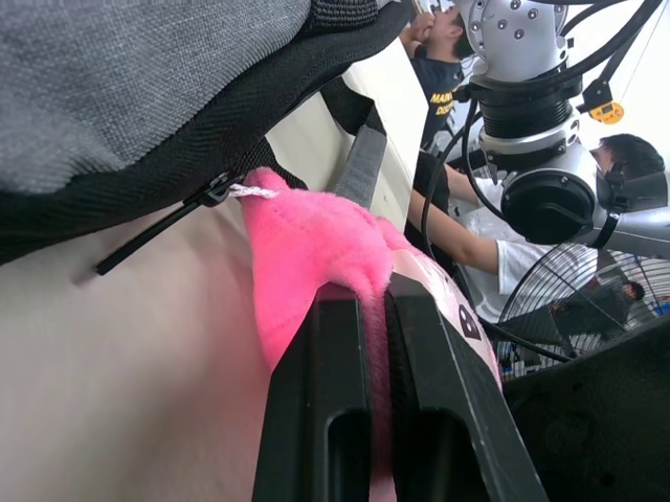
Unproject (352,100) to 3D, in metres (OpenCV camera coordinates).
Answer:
(0.013, -0.098, 0.268)

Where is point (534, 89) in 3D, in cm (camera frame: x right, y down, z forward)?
(12.4, -9.9, 24.9)

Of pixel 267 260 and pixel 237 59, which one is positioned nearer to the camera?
pixel 237 59

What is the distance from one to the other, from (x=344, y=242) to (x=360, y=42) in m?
0.076

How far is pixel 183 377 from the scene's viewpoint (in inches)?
4.21

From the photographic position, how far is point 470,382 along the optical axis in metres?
0.061

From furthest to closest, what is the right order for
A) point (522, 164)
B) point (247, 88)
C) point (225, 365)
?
1. point (522, 164)
2. point (225, 365)
3. point (247, 88)

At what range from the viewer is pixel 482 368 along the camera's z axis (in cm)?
6.7

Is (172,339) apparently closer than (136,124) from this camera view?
No

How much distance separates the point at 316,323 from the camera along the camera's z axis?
70mm

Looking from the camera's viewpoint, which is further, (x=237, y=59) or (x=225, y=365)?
(x=225, y=365)

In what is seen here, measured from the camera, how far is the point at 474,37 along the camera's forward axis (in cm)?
24.9

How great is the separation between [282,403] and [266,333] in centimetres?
4.4

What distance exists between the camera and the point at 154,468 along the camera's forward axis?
93 mm

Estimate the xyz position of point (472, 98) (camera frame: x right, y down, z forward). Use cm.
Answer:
(9.9, -10.7, 28.8)

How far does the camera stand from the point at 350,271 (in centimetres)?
8.5

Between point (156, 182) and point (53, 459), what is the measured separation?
0.057 metres

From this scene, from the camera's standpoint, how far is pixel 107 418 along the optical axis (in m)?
0.089

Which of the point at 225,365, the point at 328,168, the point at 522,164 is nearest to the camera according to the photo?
the point at 225,365

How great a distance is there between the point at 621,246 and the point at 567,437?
15.2 centimetres

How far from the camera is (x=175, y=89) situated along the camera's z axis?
7.0 cm

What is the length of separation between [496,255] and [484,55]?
0.909m

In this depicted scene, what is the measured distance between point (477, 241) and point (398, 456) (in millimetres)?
1091
